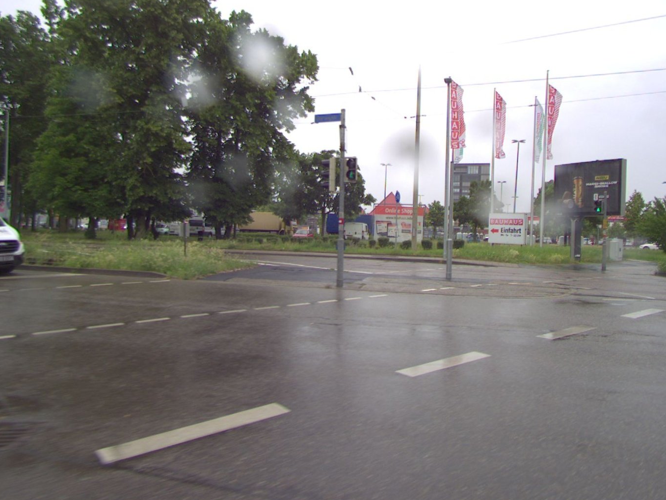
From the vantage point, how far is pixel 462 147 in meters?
40.6

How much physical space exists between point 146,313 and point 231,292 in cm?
257

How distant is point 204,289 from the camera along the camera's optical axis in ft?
36.2

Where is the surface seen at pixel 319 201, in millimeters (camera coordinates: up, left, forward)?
(4327, 1224, 44669)

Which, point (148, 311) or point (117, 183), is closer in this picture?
point (148, 311)

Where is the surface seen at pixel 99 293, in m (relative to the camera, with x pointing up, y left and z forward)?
(-0.87, 4.87, 10.17)

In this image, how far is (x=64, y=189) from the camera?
3425 centimetres

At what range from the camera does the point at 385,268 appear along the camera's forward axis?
59.8 ft

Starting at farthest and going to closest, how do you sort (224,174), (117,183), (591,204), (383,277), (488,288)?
(224,174) → (117,183) → (591,204) → (383,277) → (488,288)

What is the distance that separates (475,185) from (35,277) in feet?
176

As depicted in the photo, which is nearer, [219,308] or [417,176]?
[219,308]

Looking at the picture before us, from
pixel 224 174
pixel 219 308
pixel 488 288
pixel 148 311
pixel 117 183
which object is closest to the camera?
pixel 148 311

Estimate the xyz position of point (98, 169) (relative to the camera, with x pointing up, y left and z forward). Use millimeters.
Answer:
(5801, 17454, 35981)

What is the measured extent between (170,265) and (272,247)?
13.4 meters

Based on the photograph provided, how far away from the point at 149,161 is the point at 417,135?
18.2 m

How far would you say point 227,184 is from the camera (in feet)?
134

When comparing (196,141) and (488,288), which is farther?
(196,141)

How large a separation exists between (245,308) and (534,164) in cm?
3497

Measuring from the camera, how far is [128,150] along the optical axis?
33.2 m

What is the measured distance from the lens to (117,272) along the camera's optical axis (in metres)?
13.5

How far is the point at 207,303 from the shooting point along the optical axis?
9201 millimetres

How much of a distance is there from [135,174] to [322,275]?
2505 centimetres

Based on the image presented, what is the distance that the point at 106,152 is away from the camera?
115 ft
